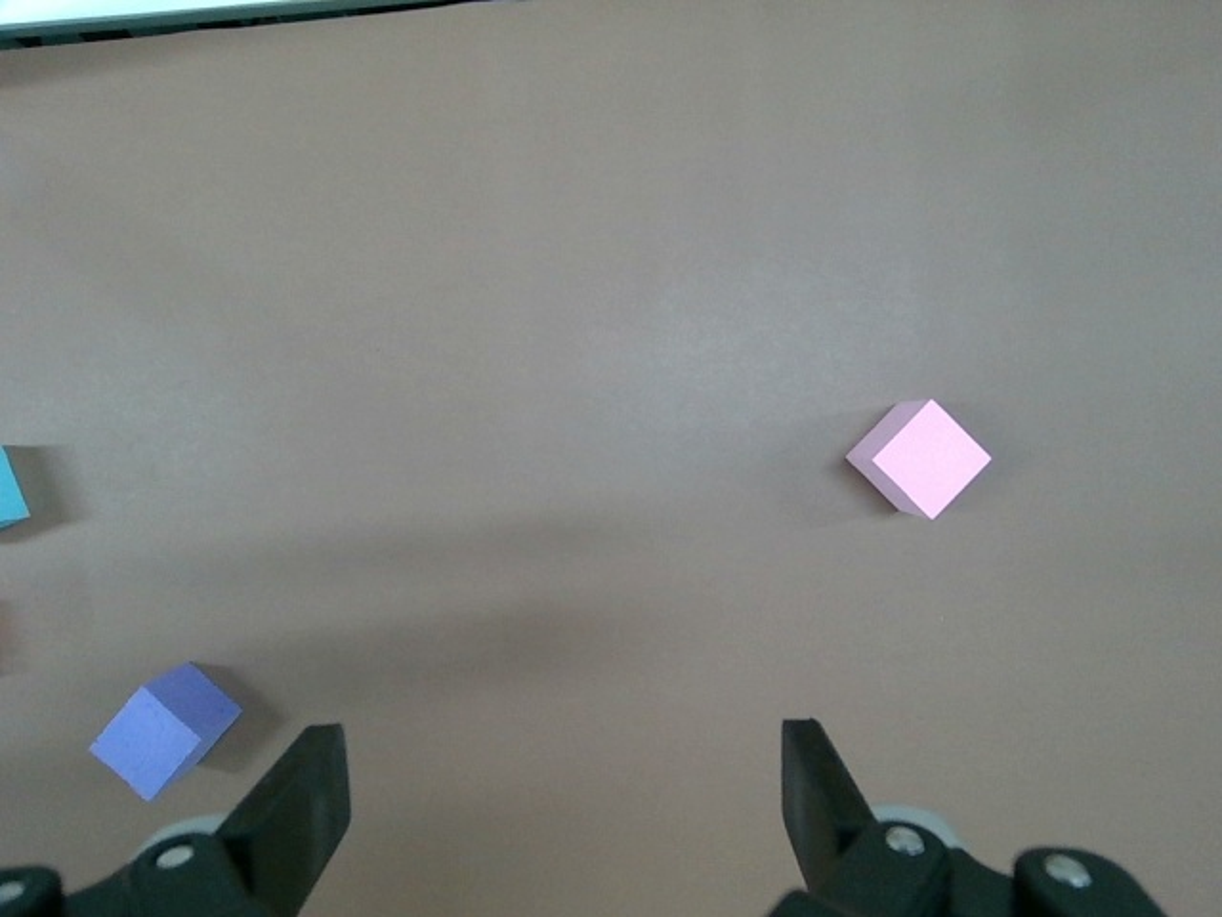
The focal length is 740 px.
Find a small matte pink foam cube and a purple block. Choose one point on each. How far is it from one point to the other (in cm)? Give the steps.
Small matte pink foam cube: at (919, 457), depth ≈ 51.3 cm
Purple block: at (176, 717), depth ≈ 52.7 cm
Gap across the image ≈ 55.9 cm
Depth gap = 52.7 − 51.3 = 1.4 cm
Distance = √(gap across the image² + depth gap²) = √(55.9² + 1.4²) = 55.9 cm
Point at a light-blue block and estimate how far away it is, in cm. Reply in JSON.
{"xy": [14, 511], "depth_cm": 56.6}
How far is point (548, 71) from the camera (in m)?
0.566
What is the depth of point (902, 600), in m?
0.577
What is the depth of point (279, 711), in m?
0.591
